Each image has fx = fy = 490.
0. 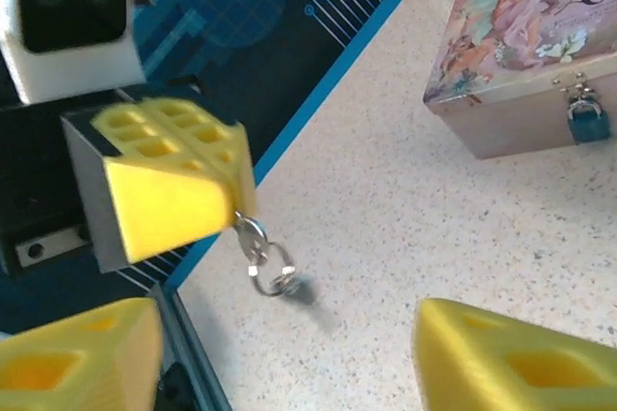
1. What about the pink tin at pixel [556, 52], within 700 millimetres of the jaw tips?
yes
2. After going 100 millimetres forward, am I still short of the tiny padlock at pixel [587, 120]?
yes
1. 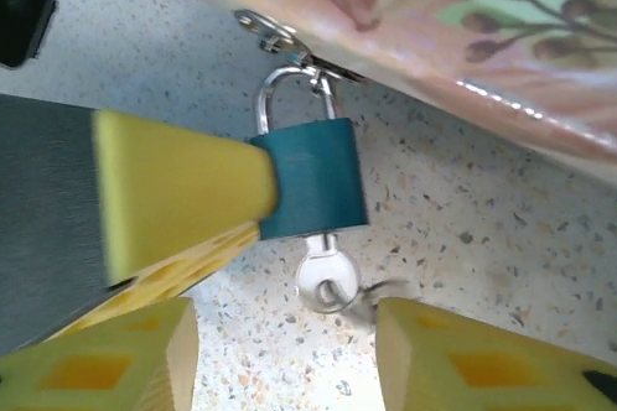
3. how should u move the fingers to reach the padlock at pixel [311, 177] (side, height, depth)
right 5 millimetres, then up 19 millimetres, then forward 23 millimetres
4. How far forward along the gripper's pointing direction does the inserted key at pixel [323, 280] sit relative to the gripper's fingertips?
around 14 millimetres
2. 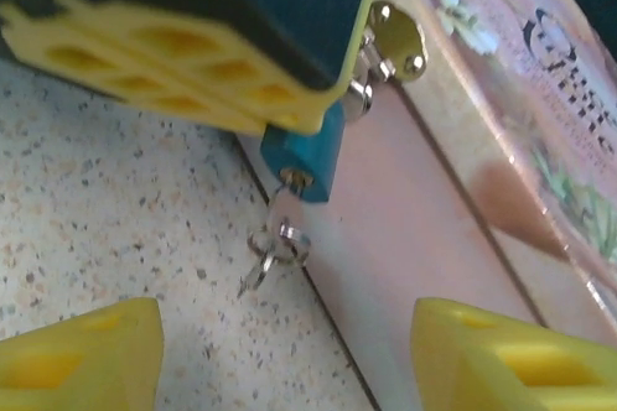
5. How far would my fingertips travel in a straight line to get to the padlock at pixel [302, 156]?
around 35 millimetres
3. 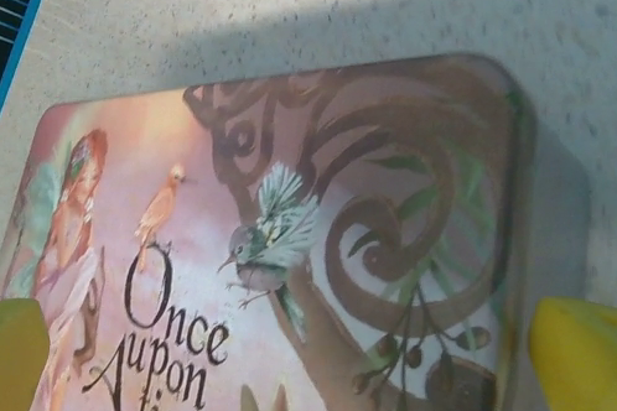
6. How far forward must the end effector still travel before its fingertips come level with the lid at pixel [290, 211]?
around 39 millimetres
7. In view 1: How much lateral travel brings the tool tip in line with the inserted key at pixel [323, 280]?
right 8 millimetres
